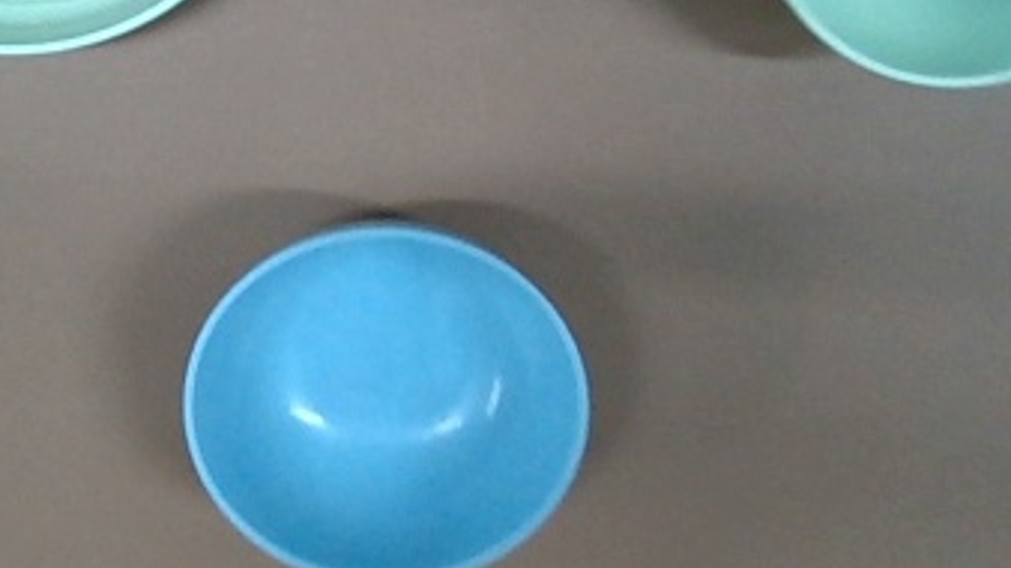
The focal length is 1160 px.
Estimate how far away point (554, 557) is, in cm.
47.0
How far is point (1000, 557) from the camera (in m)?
0.46
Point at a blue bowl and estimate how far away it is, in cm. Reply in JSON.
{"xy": [387, 387], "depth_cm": 44.2}
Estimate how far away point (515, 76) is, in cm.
40.7
